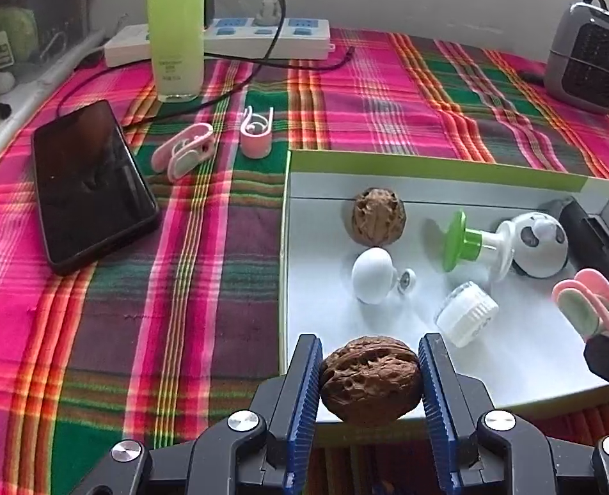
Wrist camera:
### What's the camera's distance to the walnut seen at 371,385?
9.9 centimeters

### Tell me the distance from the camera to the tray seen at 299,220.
22.0 centimeters

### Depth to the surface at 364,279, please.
17.6 centimeters

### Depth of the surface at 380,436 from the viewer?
13.1 centimeters

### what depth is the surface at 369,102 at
31.7 centimeters

